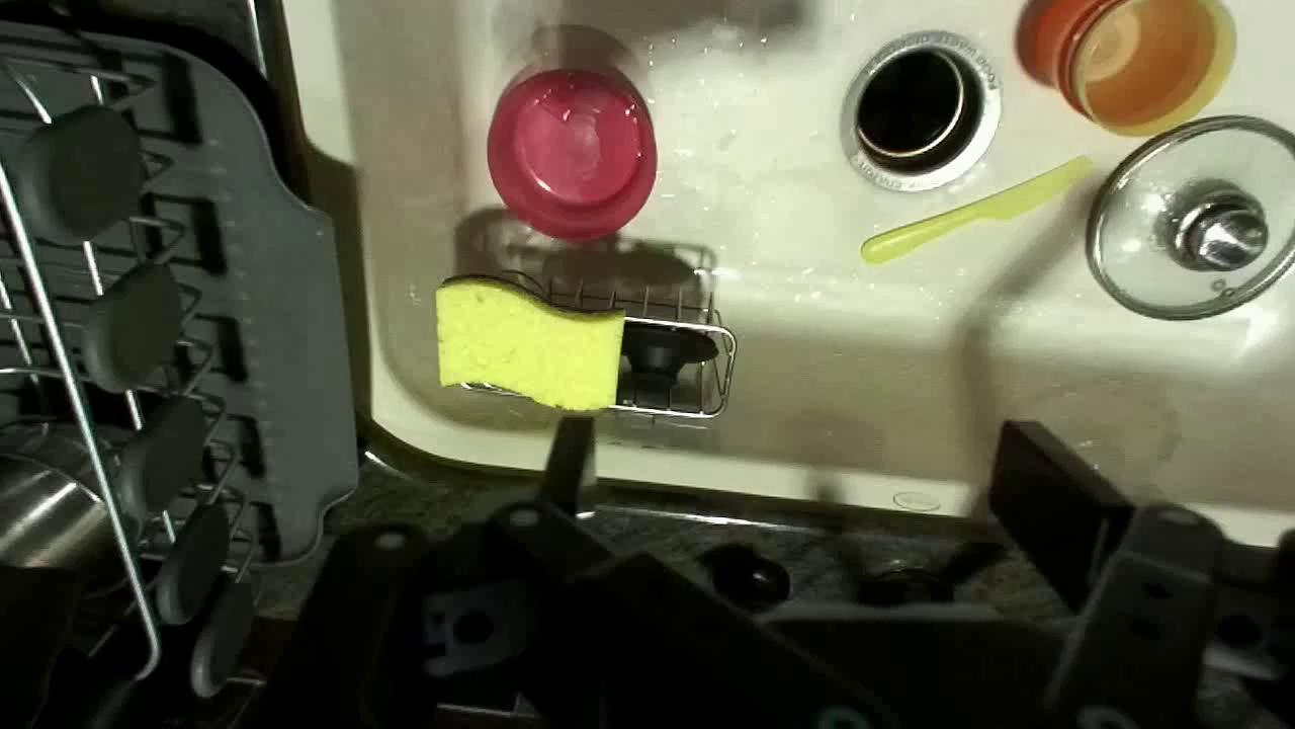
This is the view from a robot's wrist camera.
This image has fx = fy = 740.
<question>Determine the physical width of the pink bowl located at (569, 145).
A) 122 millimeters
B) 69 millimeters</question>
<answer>A</answer>
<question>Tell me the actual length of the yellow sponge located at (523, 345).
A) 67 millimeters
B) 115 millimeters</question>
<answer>B</answer>
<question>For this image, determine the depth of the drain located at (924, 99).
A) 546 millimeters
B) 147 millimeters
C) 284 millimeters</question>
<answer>A</answer>
